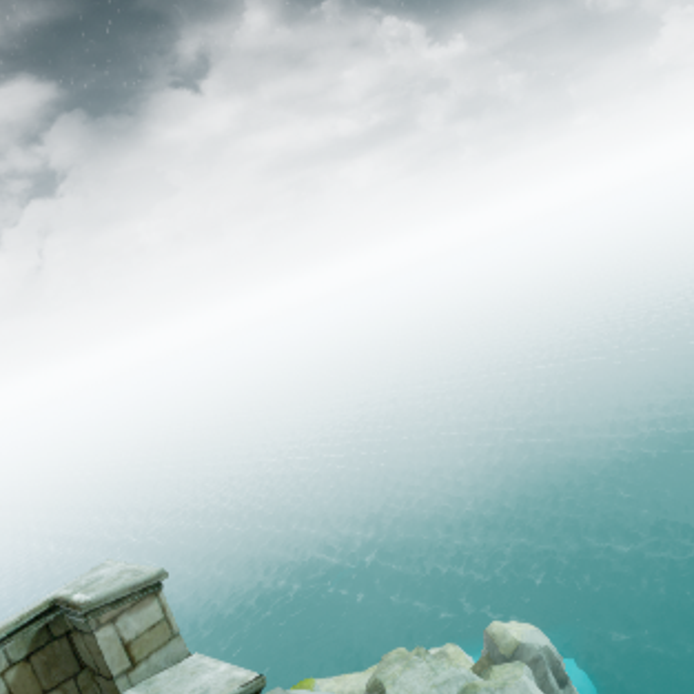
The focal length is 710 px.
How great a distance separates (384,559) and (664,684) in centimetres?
3599

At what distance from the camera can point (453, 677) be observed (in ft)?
97.9

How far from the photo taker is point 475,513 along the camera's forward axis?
79880 millimetres

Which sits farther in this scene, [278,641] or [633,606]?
[278,641]

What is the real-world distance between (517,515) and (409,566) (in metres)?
13.2

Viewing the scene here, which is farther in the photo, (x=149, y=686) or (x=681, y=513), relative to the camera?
(x=681, y=513)

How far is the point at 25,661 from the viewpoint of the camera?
629cm

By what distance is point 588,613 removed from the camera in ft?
161

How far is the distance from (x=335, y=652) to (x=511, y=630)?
112ft

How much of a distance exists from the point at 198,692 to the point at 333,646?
213 feet

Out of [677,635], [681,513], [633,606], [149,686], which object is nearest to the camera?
[149,686]

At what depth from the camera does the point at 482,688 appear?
29.1 meters

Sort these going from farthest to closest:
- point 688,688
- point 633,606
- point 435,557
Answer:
point 435,557, point 633,606, point 688,688

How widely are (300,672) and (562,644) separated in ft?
88.1

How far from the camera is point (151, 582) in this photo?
20.6 ft

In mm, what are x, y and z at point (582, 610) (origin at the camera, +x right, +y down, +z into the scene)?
(16995, 18697, 49656)

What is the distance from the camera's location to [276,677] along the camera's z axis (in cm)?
6500

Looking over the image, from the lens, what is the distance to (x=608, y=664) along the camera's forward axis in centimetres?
4367

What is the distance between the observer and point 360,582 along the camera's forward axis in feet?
235

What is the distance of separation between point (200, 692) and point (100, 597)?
43.6 inches

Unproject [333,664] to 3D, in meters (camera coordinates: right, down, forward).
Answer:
(-0.43, 26.78, 63.12)

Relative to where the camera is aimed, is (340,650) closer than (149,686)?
No

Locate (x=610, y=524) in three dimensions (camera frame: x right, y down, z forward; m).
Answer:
(25.90, 17.19, 66.74)
